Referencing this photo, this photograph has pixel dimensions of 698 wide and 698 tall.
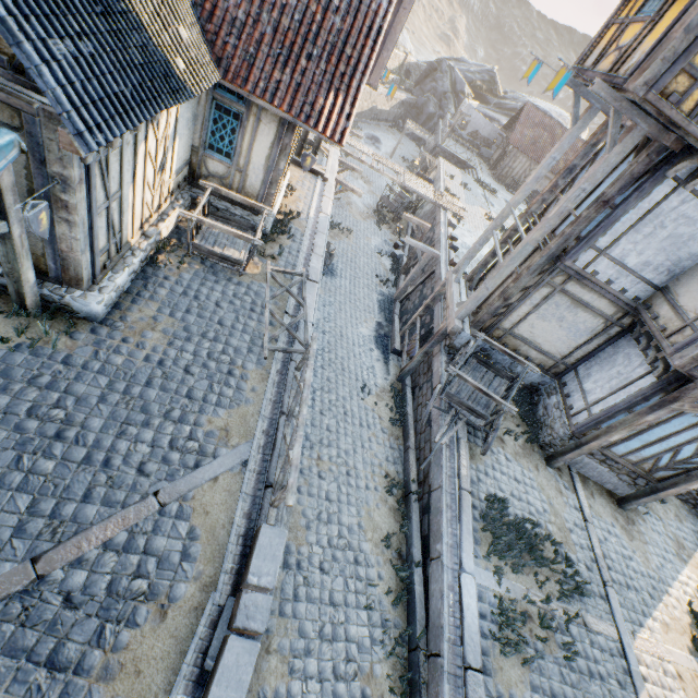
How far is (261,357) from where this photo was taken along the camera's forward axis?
774cm

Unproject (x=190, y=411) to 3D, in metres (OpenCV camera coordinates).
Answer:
(-2.85, 1.13, 6.27)

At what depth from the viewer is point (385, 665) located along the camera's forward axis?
6.05m

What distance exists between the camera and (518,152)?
31812mm

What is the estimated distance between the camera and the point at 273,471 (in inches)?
241

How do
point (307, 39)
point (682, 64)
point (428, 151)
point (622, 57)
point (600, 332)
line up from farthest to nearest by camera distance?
point (428, 151), point (600, 332), point (307, 39), point (622, 57), point (682, 64)

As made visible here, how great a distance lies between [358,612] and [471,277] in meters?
10.5

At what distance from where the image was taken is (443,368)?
10406 mm

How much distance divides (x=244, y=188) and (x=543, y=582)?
1208cm

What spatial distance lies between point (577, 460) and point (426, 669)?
7006 millimetres

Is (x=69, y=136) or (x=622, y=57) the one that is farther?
(x=622, y=57)

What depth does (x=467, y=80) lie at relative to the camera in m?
45.5

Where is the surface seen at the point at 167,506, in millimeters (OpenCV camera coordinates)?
(-2717, 2358, 5223)

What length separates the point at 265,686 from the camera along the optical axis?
518cm

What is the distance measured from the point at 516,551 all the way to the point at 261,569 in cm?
544

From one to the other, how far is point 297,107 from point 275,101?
514 mm

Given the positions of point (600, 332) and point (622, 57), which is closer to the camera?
point (622, 57)

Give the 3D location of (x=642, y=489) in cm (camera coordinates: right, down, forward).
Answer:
(820, 391, 973)

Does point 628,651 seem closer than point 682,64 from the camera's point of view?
No

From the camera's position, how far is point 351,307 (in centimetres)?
1575

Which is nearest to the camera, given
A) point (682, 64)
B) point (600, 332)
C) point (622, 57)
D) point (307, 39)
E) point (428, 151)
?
point (682, 64)

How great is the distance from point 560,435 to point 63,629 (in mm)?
10784

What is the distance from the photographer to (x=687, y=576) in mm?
9562
